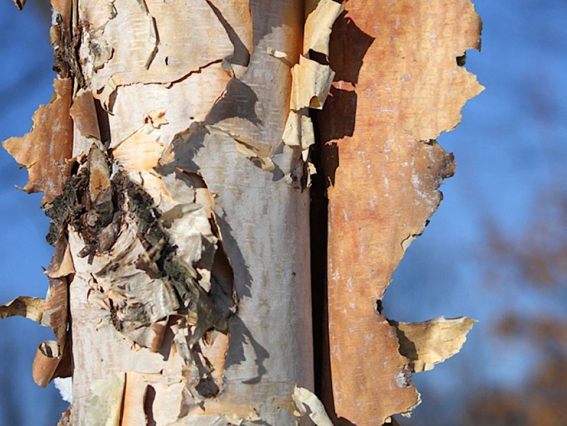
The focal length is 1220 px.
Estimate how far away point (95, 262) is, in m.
0.501
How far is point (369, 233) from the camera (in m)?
0.530
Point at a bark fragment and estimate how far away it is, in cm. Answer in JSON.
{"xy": [47, 144], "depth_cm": 56.5}
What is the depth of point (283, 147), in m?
0.509
